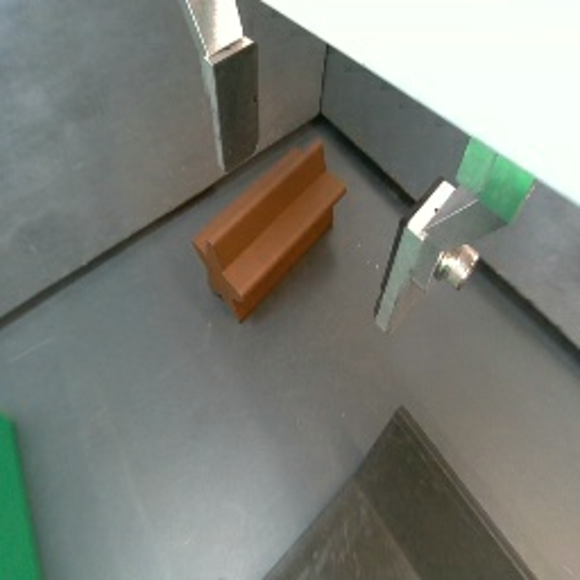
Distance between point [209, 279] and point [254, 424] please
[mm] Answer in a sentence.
Between point [209, 279] and point [254, 424], the distance is 84 mm.

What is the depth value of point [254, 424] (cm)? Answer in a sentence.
The distance between the lens and point [254, 424] is 21 cm.

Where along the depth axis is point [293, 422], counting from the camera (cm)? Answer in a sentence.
Point [293, 422] has a depth from the camera of 21 cm.

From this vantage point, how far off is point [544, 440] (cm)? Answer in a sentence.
The distance between the lens and point [544, 440] is 20 cm.

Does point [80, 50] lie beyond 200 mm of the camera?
yes

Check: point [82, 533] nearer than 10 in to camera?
yes

